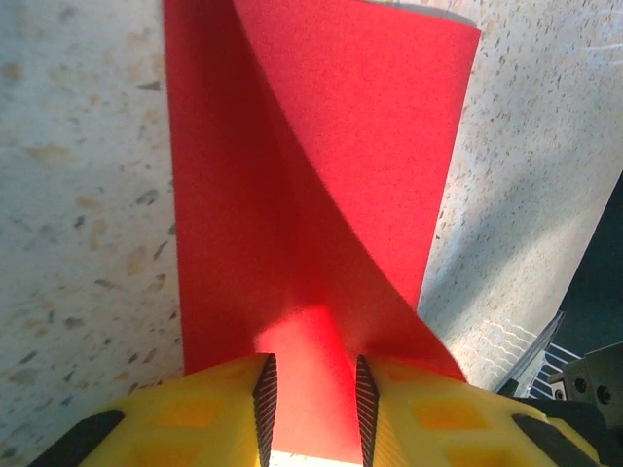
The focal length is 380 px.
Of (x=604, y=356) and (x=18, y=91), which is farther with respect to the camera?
(x=604, y=356)

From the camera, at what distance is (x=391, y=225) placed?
11.8cm

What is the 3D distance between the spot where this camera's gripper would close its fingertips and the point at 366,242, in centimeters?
3.9

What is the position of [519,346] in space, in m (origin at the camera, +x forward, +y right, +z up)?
(0.411, 0.227, -0.124)

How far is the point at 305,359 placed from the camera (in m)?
0.109

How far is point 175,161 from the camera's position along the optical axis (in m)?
0.062

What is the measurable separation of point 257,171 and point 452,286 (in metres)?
0.136

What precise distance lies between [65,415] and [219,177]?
0.049 meters

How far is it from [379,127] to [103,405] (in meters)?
0.085

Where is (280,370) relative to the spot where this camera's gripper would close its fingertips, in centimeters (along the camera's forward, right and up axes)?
(1.1, -1.0, -0.3)

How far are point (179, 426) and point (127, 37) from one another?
0.187 ft

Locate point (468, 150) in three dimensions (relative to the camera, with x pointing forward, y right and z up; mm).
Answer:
(137, 57, 30)

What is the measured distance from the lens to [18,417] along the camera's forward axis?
59 mm

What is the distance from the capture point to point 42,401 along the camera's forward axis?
6.1cm

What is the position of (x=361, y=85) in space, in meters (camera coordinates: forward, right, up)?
(0.086, 0.011, 0.034)

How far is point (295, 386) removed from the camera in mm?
112

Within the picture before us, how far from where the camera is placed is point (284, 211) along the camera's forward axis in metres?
0.084

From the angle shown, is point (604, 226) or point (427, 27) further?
point (604, 226)

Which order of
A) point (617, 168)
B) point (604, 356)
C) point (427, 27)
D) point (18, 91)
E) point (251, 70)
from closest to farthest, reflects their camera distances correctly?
point (18, 91) → point (251, 70) → point (427, 27) → point (604, 356) → point (617, 168)

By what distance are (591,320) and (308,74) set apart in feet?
2.261

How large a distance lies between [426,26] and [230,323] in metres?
0.086

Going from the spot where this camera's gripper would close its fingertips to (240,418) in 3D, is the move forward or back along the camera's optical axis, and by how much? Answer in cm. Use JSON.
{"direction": "back", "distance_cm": 3.3}

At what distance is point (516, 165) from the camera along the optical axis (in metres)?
0.180

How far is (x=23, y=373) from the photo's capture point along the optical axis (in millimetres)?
58

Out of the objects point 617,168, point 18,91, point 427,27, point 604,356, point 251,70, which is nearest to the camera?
point 18,91

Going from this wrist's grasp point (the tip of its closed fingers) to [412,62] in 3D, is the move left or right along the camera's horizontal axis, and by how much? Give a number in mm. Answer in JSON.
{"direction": "right", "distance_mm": 24}

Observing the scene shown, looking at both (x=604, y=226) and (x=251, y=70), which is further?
(x=604, y=226)
